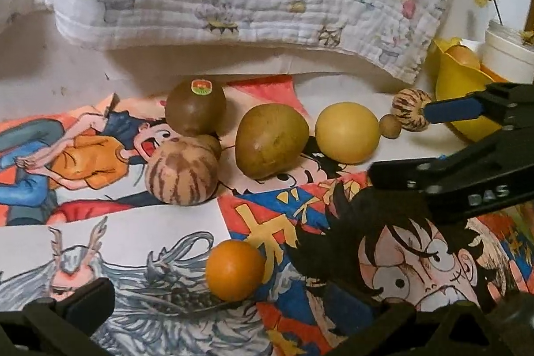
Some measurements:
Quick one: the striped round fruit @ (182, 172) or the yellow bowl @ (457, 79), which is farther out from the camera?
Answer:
The yellow bowl
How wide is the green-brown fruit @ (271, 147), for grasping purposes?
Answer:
5.4 cm
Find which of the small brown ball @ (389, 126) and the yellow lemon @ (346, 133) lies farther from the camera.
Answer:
The small brown ball
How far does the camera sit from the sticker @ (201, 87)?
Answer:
27.6 cm
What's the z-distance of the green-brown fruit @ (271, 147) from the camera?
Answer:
23.8 cm
